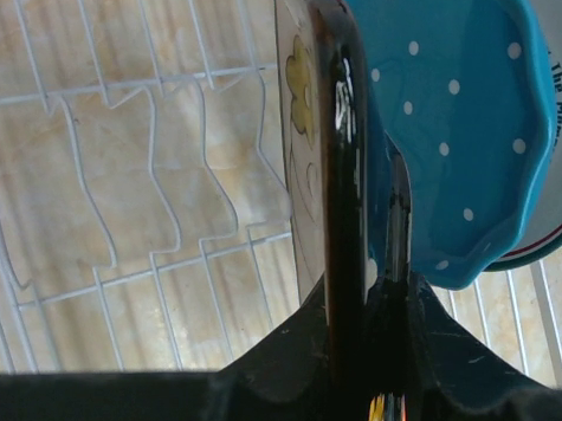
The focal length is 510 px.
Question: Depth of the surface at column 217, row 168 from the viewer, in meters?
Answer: 0.358

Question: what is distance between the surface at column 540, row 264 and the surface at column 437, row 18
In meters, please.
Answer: 0.289

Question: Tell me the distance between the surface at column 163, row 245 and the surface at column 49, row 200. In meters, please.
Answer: 0.070

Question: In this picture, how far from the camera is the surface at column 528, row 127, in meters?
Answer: 0.210

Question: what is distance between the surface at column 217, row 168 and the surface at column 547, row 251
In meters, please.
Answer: 0.217

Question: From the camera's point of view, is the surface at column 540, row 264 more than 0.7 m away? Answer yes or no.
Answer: No.

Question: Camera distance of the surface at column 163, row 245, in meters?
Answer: 0.348

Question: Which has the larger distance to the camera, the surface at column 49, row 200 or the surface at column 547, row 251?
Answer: surface at column 49, row 200

